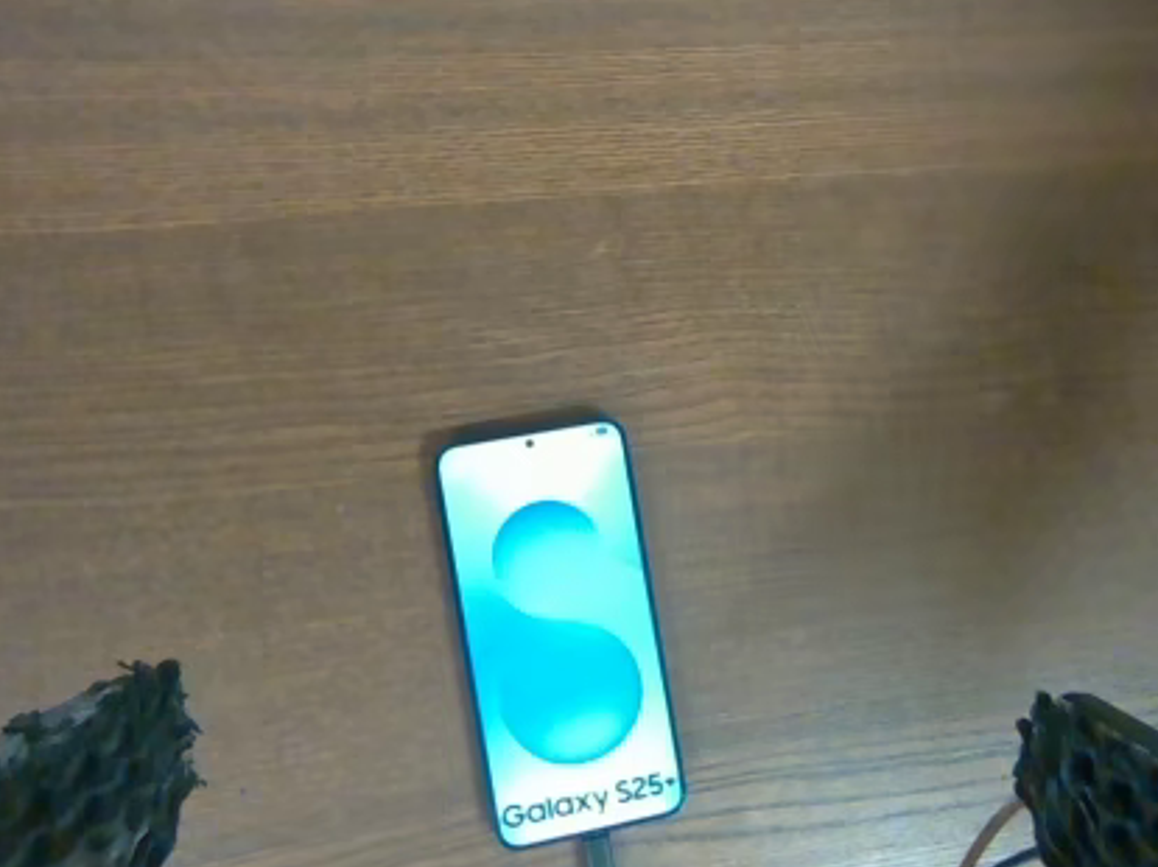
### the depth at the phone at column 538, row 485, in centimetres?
Roughly 35.2 cm from the viewpoint.

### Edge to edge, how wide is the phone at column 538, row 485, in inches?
About 2.9 in.

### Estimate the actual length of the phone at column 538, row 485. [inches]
6.1 in end to end.

